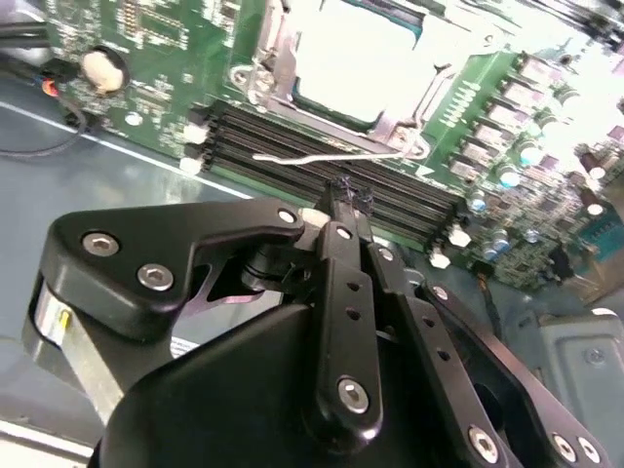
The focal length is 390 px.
The distance from the locking lever at x=322, y=155 to the cpu cover at x=270, y=54 is 0.057 m.
Of the locking lever at x=322, y=155 and the cpu cover at x=270, y=54, the lower depth value goes to the cpu cover.
Of pixel x=221, y=290 and pixel x=76, y=271, the one nearer the lens is pixel x=76, y=271.
Measured from the camera, pixel x=451, y=308 is 0.112 m away.
From the camera's viewpoint, the farther of pixel x=489, y=269 and pixel x=511, y=423 is pixel x=489, y=269.
Measured from the camera, pixel x=376, y=371 is 0.069 m away.
The camera sees pixel x=115, y=83 at a depth of 0.192 m.
